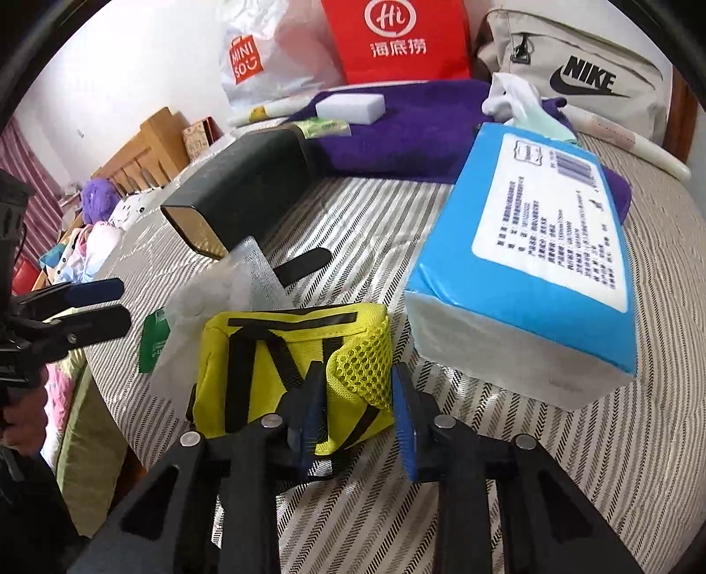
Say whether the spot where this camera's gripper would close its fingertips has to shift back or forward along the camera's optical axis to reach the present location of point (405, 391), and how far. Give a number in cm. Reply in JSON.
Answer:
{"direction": "back", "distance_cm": 3.8}

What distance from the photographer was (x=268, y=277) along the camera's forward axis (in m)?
0.168

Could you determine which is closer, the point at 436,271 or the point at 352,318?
the point at 436,271

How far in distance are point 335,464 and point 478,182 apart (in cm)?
14.6

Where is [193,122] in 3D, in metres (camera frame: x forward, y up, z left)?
(0.683, 0.637, 0.592)

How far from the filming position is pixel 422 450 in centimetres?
6.5

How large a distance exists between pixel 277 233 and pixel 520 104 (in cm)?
27.2

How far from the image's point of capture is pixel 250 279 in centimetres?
16.6

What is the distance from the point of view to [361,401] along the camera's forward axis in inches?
4.17

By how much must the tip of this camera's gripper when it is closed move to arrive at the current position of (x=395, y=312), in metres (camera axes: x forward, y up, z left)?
(0.019, 0.030, -0.019)

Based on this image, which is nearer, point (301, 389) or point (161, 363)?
point (301, 389)

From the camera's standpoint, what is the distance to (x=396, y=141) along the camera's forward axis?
0.192 meters

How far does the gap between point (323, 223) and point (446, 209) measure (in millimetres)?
124

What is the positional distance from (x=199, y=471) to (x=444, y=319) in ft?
0.284

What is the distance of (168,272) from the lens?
22.5cm

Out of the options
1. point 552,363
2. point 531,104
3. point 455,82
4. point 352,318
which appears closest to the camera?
point 552,363

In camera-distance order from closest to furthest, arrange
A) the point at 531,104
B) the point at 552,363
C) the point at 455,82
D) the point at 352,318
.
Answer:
the point at 552,363
the point at 352,318
the point at 531,104
the point at 455,82

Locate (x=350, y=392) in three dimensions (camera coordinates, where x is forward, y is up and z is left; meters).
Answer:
(0.106, -0.037, 0.003)

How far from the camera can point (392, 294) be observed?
15.5 centimetres

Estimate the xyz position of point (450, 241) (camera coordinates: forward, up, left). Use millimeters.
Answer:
(91, 21, -32)

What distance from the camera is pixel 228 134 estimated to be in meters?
0.459

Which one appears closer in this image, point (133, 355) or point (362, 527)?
point (362, 527)

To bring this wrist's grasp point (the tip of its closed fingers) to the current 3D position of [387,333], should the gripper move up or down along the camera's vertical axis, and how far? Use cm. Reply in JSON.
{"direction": "up", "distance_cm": 2.2}

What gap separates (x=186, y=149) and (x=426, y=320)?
1083 millimetres

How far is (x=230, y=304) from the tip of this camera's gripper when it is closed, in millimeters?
90

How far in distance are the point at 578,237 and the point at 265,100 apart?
0.559m

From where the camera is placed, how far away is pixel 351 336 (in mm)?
121
